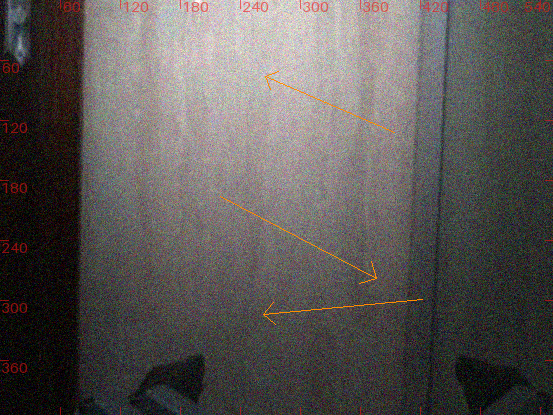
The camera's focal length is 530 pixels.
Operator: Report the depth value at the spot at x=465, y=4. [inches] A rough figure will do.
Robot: 32 inches
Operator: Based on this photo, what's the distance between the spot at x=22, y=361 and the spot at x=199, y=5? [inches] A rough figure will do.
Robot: 21 inches
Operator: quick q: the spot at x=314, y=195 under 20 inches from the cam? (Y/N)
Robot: N
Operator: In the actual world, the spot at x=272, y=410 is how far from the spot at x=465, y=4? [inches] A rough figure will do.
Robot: 23 inches
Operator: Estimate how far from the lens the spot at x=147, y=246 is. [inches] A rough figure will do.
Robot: 33 inches
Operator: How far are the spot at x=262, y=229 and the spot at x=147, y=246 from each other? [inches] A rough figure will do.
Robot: 7 inches
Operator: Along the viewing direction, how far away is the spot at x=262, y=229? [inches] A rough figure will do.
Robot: 34 inches
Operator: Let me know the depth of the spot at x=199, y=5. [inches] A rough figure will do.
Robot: 32 inches
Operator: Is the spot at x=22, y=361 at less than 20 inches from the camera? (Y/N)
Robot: N
